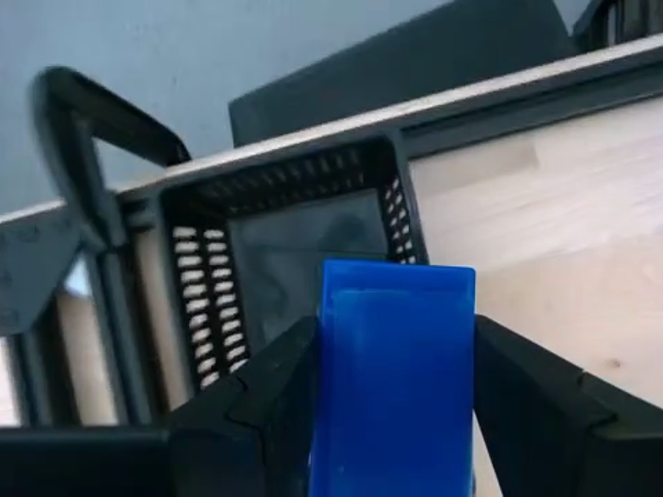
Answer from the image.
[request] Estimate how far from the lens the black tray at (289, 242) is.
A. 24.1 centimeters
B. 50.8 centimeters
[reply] A
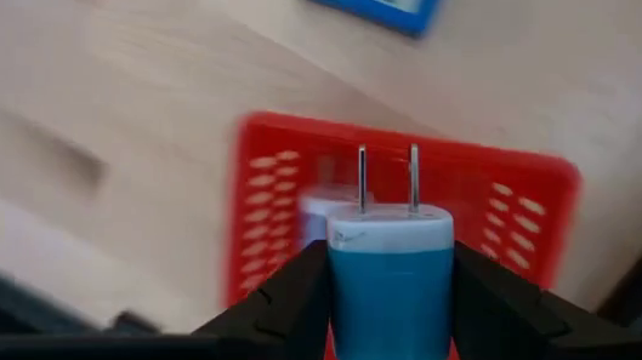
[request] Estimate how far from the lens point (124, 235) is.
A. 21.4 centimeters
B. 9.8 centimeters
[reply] A
